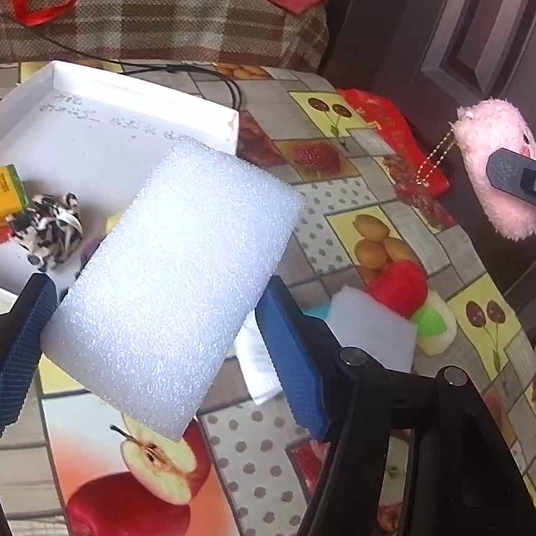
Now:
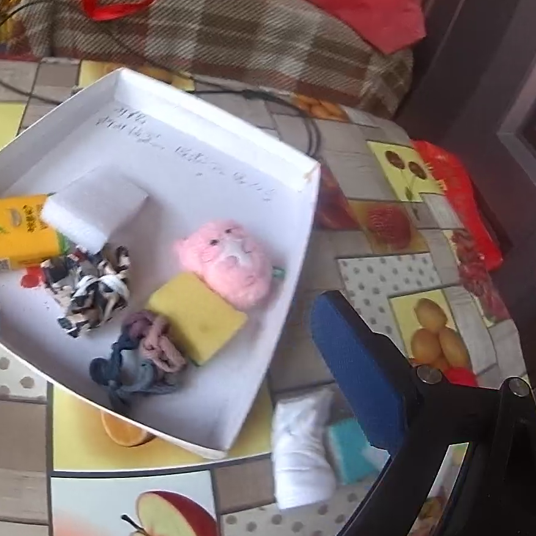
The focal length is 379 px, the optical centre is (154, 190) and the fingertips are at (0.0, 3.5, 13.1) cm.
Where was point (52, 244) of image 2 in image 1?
[14, 202]
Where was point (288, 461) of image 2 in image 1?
[252, 351]
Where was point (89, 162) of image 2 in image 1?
[38, 141]
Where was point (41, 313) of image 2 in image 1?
[14, 261]
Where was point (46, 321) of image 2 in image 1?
[19, 266]
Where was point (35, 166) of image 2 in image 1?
out of view
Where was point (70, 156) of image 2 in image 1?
[21, 139]
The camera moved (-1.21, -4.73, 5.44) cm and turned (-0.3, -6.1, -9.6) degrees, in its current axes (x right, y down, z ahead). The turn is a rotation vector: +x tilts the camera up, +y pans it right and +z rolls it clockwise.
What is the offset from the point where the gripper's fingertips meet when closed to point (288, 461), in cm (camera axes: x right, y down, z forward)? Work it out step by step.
In image 1: (252, 351)
Lens distortion: too large to triangulate
Estimated depth ≈ 18.2 cm
Right of the camera ≈ 8.4 cm
Down from the camera ≈ 17.0 cm
From the fingertips = (right, down, depth) − fingertips = (8.4, 17.0, 18.2) − (0.0, 3.5, 13.1) = (8.4, 13.5, 5.1) cm
Would closing now pinch that exact spot? no
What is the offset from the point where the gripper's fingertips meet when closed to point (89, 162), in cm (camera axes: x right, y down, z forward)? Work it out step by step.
In image 1: (38, 141)
Lens distortion: too large to triangulate
Estimated depth ≈ 35.7 cm
Right of the camera = (x − centre x) × depth ÷ focal length = (89 − 154) × 35.7 ÷ 379 = -6.1 cm
Down from the camera = (y − centre y) × depth ÷ focal length = (162 − 190) × 35.7 ÷ 379 = -2.6 cm
From the fingertips = (right, down, depth) − fingertips = (-6.1, -2.6, 35.7) − (0.0, 3.5, 13.1) = (-6.1, -6.1, 22.6) cm
Would closing now pinch that exact spot? no
